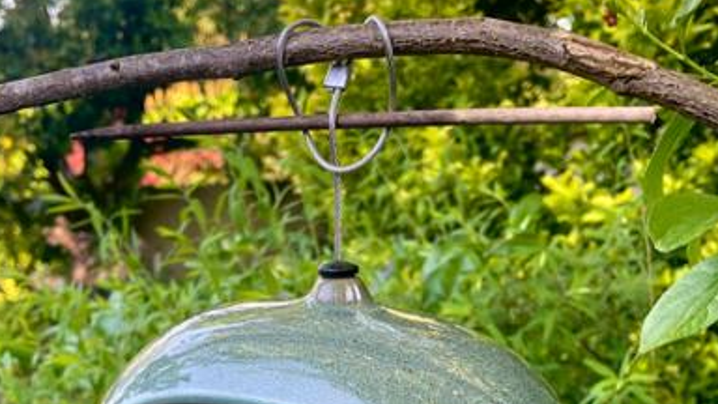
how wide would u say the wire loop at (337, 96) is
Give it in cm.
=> 4.1 cm
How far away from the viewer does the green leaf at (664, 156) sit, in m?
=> 0.620 m
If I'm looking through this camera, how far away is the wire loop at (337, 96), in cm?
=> 63.1 cm
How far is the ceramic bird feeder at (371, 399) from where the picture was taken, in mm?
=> 582 mm
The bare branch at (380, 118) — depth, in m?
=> 0.629 m
